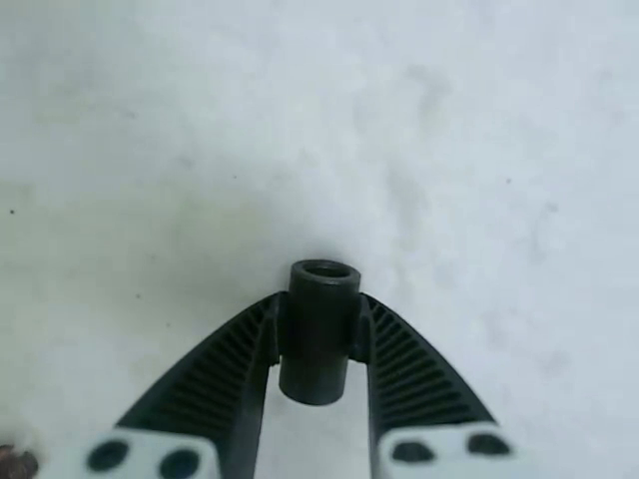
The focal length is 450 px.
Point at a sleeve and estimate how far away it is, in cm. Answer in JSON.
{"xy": [318, 349], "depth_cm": 11.9}
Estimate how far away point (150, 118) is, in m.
0.106
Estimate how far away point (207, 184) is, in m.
0.112
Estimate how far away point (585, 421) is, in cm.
13.8
